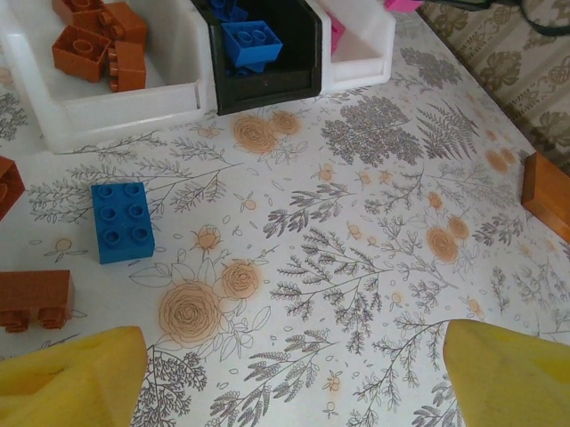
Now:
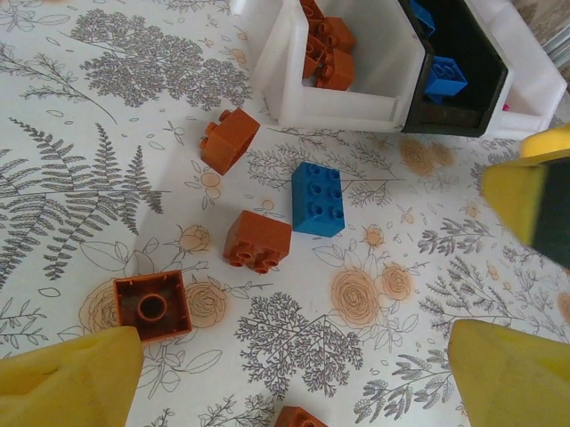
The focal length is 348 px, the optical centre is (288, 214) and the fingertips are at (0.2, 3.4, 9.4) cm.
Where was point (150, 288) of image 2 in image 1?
out of view
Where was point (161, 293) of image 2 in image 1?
out of view
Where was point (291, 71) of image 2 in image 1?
[30, 89]
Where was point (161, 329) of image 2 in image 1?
out of view
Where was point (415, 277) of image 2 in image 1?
[263, 267]
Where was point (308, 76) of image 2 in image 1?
[97, 79]
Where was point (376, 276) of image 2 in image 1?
[214, 280]
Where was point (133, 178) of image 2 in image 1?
out of view
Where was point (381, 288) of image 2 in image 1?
[222, 292]
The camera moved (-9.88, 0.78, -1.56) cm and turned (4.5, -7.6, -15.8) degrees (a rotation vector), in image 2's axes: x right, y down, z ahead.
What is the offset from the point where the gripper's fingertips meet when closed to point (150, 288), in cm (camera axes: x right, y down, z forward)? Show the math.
Match in image 1: out of view, so can't triangulate
Depth by eye ≈ 17.1 cm
Right of the camera = (x − centre x) × depth ÷ focal length = (150 − 288) × 17.1 ÷ 348 = -6.8 cm
Down from the camera = (y − centre y) × depth ÷ focal length = (288 − 214) × 17.1 ÷ 348 = 3.6 cm
Offset = (right, down, depth) − fingertips = (-6.8, 3.6, 17.1) − (0.2, 3.4, 9.4) = (-7.0, 0.2, 7.7) cm
Would the fingertips close on that exact spot? no
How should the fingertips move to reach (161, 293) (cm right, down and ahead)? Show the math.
Match in image 1: out of view, so can't triangulate
Depth by eye ≈ 17.3 cm
Right of the camera = (x − centre x) × depth ÷ focal length = (161 − 288) × 17.3 ÷ 348 = -6.3 cm
Down from the camera = (y − centre y) × depth ÷ focal length = (293 − 214) × 17.3 ÷ 348 = 3.9 cm
Offset = (right, down, depth) − fingertips = (-6.3, 3.9, 17.3) − (0.2, 3.4, 9.4) = (-6.5, 0.5, 7.9) cm
Would the fingertips close on that exact spot? no
